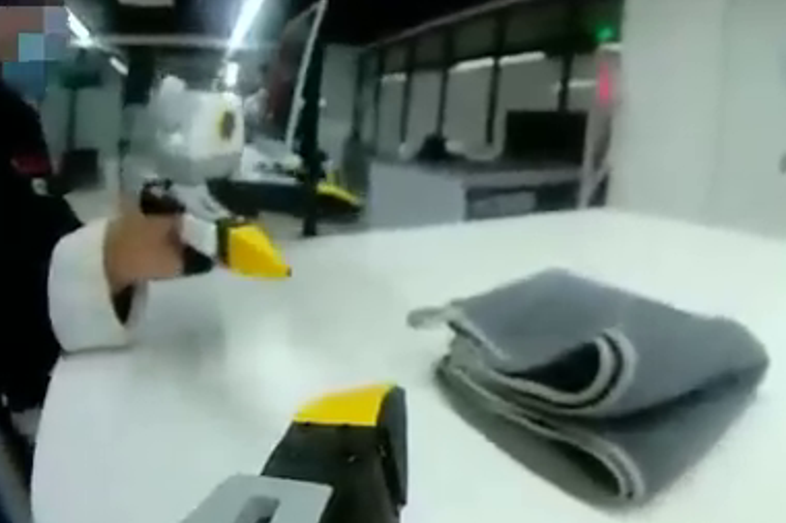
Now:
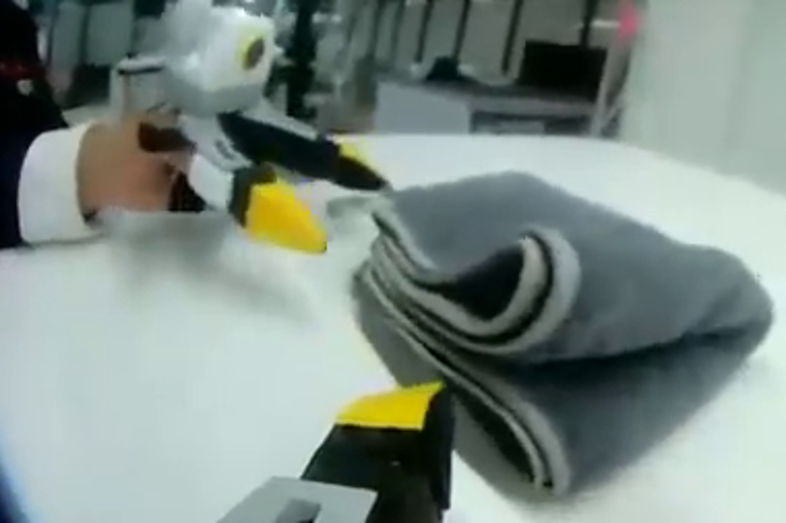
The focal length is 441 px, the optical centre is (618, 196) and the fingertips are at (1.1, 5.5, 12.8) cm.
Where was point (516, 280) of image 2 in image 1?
[593, 363]
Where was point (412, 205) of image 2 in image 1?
[479, 310]
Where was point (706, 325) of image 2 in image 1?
[721, 372]
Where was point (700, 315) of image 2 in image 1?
[715, 366]
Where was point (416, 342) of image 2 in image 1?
[515, 415]
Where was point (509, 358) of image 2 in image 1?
[594, 415]
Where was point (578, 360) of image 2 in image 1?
[639, 412]
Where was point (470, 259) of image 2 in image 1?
[546, 351]
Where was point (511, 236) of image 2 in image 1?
[577, 331]
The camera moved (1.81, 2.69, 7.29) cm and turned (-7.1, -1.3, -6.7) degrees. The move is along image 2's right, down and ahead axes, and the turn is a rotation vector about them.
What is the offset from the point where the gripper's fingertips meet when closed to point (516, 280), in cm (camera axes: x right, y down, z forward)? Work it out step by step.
In image 1: (593, 363)
Lens distortion: small
Corrected for the turn = (593, 363) rotated by (7.1, 1.3, 6.7) degrees = (588, 300)
Disparity in x = 588 − 516 = 72 px
Pixels from centre = 588 − 618 = -30 px
Depth = (focal length × move right − pixels from centre × move ahead) ÷ disparity = (441 × 1.81 − (-30) × 7.29) ÷ 72 = (798.21 − (-218.7)) ÷ 72 = 1016.91 ÷ 72 = 14.1 cm
Right of the camera = (x − centre x) × depth ÷ focal length = (516 − 618) × 14.1 ÷ 441 = -3.3 cm
Down from the camera = (y − centre y) × depth ÷ focal length = (280 − 196) × 14.1 ÷ 441 = 2.7 cm
From the fingertips = (right, down, depth) − fingertips = (-3.3, 2.7, 14.1) − (1.1, 5.5, 12.8) = (-4.4, -2.8, 1.3) cm
Between the fingers? no
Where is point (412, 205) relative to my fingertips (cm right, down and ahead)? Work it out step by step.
In image 1: (479, 310)
Lens distortion: too large to triangulate
Depth ≈ 22.3 cm
Right of the camera ≈ -11.3 cm
Down from the camera ≈ 0.5 cm
From the fingertips = (right, down, depth) − fingertips = (-11.3, 0.5, 22.3) − (1.1, 5.5, 12.8) = (-12.4, -5.0, 9.5) cm
Between the fingers? no
